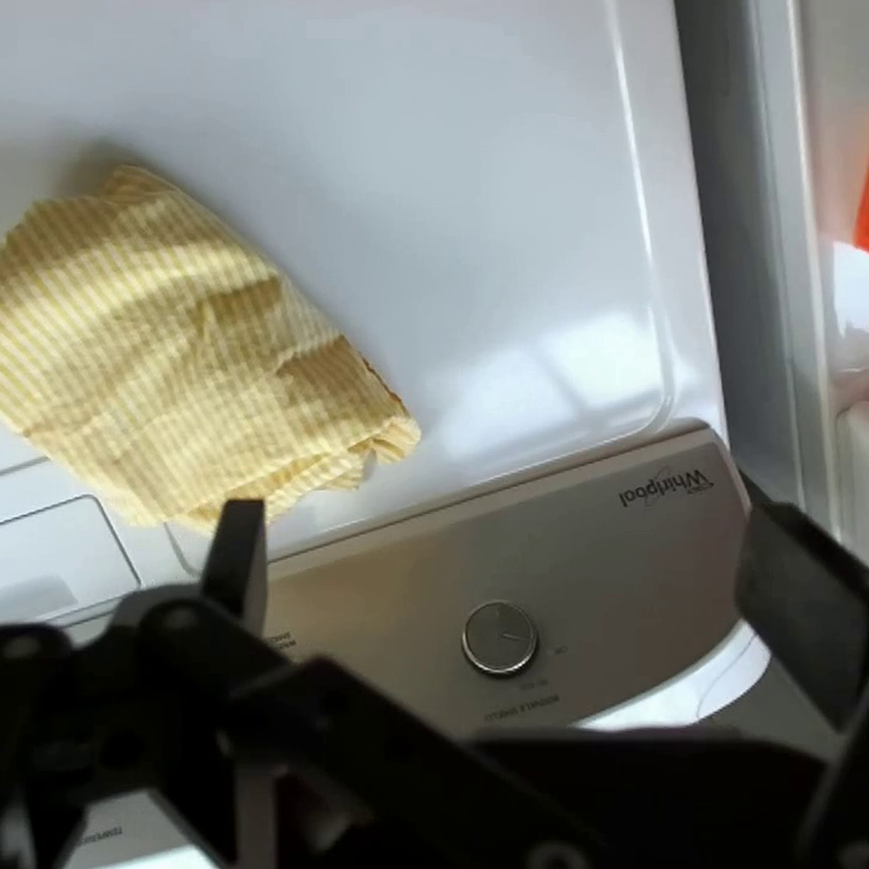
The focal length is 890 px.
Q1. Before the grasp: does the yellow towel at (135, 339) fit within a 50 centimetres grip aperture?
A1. yes

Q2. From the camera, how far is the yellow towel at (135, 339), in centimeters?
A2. 53 centimetres

